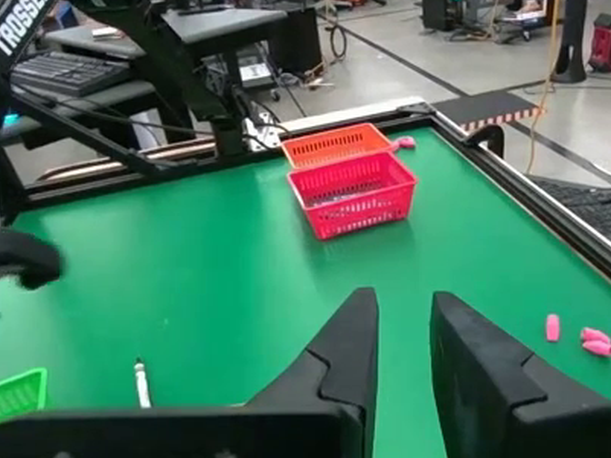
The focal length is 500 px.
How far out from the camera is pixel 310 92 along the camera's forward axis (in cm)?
349.9

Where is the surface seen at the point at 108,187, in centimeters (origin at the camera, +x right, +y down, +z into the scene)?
(-31.9, -6.7, 84.5)

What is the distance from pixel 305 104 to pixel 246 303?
289.5cm

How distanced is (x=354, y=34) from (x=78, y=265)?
4.577 m

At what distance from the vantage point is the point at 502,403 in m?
0.061

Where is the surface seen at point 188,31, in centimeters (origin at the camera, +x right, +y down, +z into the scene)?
(-16.5, -28.2, 72.3)

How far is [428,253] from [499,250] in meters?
0.082

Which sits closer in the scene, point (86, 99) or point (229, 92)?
point (229, 92)

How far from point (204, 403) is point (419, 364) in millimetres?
196

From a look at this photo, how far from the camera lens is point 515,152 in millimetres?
2454

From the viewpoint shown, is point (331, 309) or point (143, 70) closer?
point (331, 309)

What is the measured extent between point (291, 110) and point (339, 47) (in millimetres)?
1357

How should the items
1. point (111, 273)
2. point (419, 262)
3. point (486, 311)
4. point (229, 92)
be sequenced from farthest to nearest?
1. point (229, 92)
2. point (111, 273)
3. point (419, 262)
4. point (486, 311)

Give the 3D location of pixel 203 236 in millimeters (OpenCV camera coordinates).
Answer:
(-136, 10, 687)

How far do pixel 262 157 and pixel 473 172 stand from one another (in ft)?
1.163

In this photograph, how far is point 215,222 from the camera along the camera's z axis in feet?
2.337

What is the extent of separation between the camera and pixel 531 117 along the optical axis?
103.92 inches

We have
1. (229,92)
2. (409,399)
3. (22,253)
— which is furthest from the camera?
(229,92)

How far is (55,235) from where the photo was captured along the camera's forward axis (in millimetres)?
751

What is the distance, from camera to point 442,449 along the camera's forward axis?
37.3cm

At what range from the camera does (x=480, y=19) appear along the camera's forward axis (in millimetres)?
4401

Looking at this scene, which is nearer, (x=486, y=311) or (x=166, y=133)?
(x=486, y=311)

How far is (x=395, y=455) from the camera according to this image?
0.376 meters
